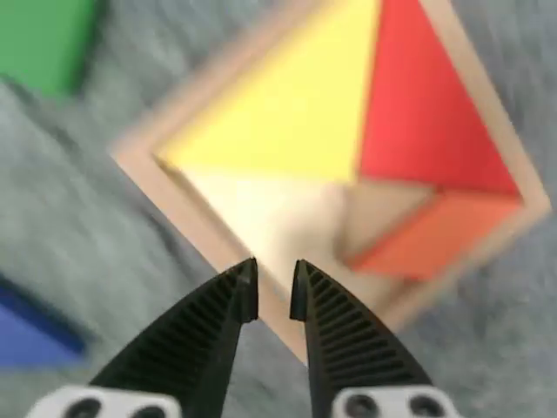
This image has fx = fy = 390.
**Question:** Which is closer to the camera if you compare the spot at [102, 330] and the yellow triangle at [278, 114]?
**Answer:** The yellow triangle at [278, 114] is in front.

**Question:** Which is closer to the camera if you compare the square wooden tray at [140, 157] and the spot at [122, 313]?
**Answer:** The square wooden tray at [140, 157] is in front.

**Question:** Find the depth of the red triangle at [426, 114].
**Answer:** It's 14.2 cm away.

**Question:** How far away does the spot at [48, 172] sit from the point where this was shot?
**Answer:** The spot at [48, 172] sits about 13.9 cm away.

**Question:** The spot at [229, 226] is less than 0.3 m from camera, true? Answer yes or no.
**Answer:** Yes

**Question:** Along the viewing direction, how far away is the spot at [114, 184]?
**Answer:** It's 14.4 cm away.

